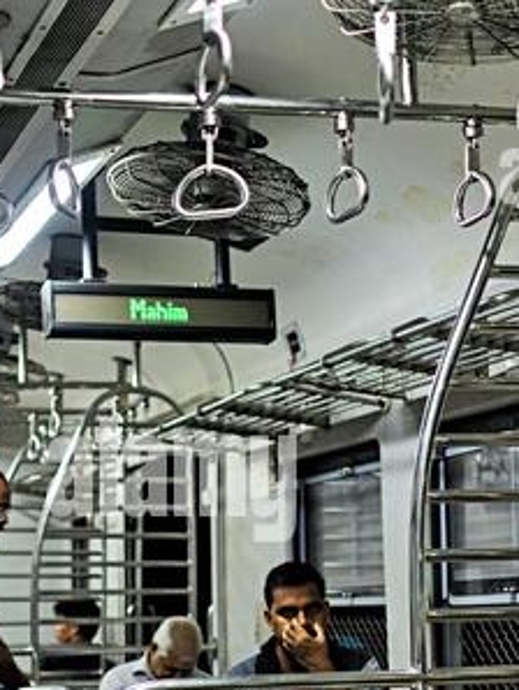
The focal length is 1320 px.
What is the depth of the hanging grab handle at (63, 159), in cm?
271.9
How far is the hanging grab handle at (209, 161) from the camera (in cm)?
267.4
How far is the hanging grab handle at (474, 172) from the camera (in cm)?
296.4
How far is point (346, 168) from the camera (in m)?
2.861
